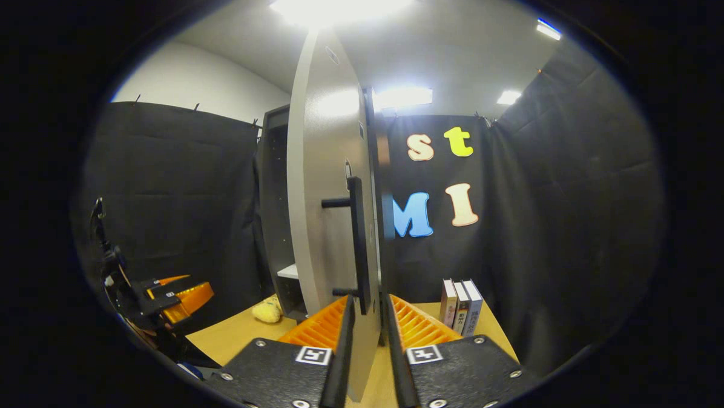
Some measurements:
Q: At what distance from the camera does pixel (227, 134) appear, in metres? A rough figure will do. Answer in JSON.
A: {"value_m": 1.05}
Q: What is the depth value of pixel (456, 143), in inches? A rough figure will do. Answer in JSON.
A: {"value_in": 46}
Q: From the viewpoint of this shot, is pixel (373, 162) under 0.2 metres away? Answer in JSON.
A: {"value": false}
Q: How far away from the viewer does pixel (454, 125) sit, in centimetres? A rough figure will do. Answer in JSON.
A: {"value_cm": 121}
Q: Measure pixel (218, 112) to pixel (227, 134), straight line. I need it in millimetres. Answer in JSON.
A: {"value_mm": 549}
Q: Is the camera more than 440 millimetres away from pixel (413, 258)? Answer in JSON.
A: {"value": true}
